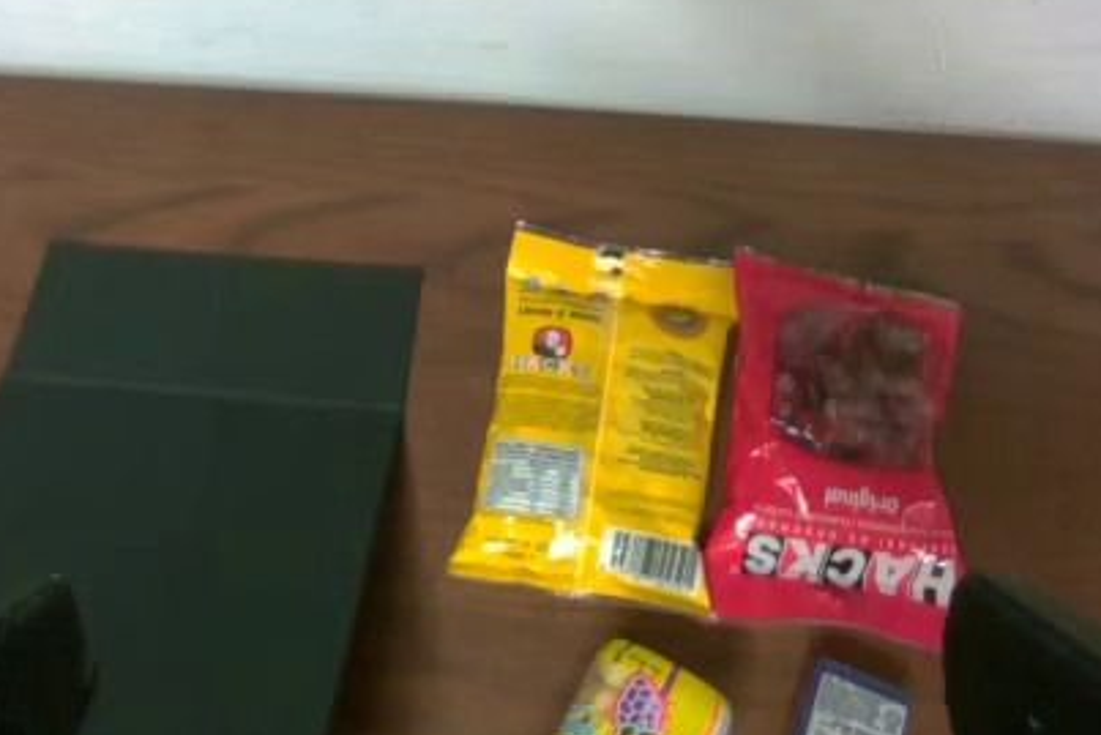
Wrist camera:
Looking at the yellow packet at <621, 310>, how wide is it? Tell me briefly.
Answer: 3.7 inches
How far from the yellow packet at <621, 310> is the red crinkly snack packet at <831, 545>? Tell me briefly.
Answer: It's about 5.4 inches.
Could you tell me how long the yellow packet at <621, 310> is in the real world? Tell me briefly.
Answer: It measures roughly 6.7 inches.
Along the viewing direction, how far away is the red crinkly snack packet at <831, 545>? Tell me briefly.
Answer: Close to 14.7 inches.
